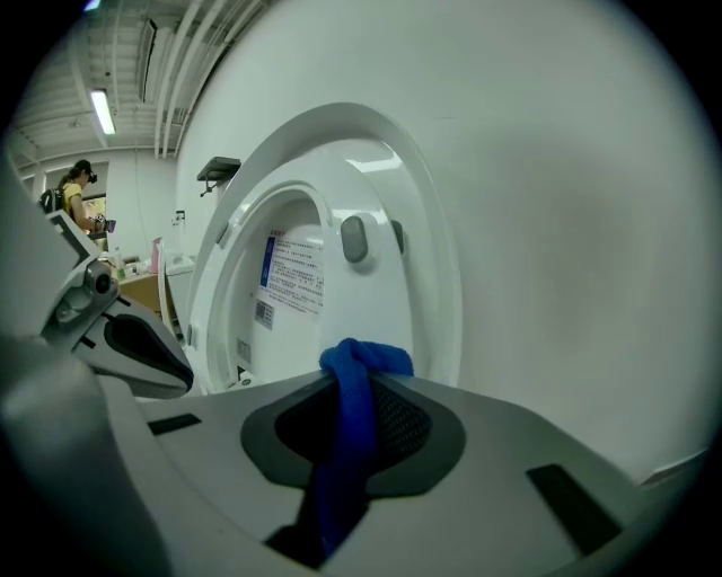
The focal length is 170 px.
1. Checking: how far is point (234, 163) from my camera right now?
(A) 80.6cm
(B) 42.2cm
B
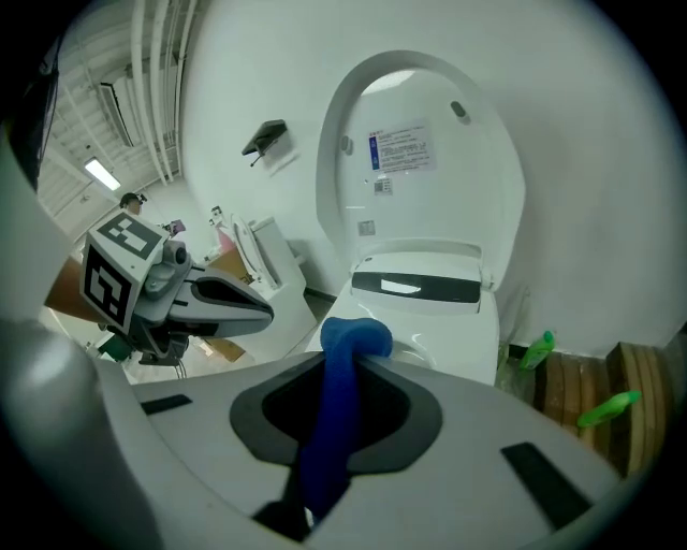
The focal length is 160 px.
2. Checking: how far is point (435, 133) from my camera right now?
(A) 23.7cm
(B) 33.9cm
A
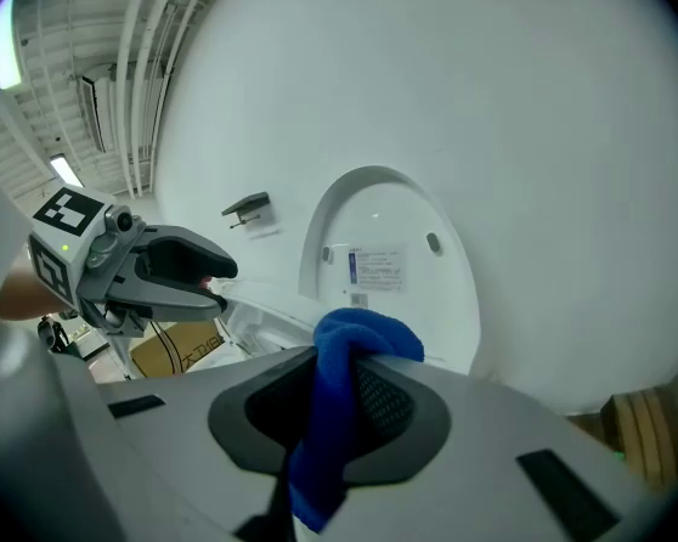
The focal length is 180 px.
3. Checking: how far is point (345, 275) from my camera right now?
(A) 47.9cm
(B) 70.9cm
A
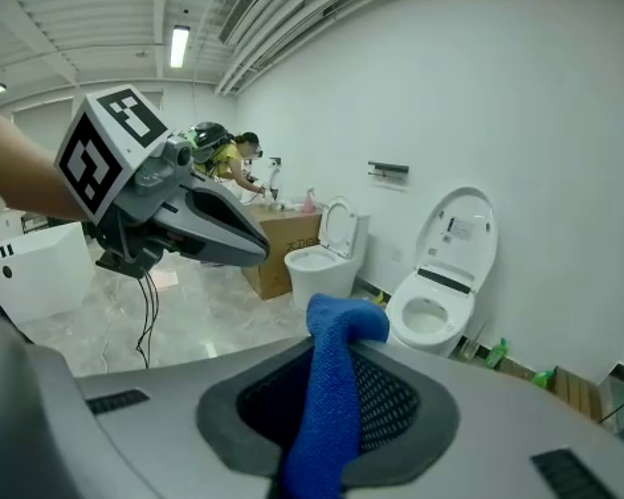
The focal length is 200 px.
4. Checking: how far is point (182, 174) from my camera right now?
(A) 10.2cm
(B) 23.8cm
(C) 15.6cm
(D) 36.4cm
C
